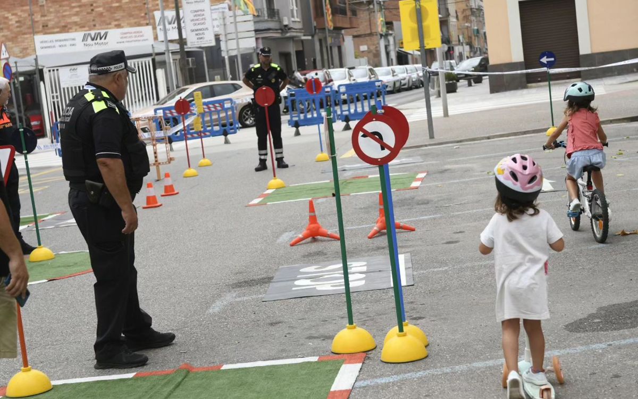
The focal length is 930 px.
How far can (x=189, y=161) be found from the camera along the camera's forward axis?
19.6m

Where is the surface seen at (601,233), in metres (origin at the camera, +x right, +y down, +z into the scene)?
(2.53, 0.31, 8.30)

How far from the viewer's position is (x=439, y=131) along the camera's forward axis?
21.1 meters

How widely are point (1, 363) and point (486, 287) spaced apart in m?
3.65

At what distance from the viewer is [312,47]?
220 ft

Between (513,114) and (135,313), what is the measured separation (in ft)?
59.3

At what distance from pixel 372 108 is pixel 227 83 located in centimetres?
2646

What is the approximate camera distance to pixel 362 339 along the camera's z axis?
5.84 metres

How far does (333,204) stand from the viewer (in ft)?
41.2

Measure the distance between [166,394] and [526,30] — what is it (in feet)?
104

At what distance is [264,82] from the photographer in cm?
1670

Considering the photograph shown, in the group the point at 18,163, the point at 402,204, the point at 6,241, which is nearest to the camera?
the point at 6,241

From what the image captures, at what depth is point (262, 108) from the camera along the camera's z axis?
1677 cm

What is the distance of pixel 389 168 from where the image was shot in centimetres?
1568

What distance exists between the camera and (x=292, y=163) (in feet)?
59.8

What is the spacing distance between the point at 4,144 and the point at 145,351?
5.38m

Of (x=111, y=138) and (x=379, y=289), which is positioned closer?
(x=111, y=138)

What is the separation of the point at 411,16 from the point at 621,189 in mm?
9779

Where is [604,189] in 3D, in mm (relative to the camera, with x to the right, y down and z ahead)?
(3509, -127, 11375)

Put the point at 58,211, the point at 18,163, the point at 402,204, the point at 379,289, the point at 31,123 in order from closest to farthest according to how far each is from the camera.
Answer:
the point at 379,289 → the point at 402,204 → the point at 58,211 → the point at 18,163 → the point at 31,123

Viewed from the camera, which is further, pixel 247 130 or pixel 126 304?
pixel 247 130

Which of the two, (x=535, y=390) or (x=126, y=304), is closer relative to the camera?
(x=535, y=390)

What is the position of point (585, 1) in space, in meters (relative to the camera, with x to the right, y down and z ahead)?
(9.84, -7.29, 34.19)
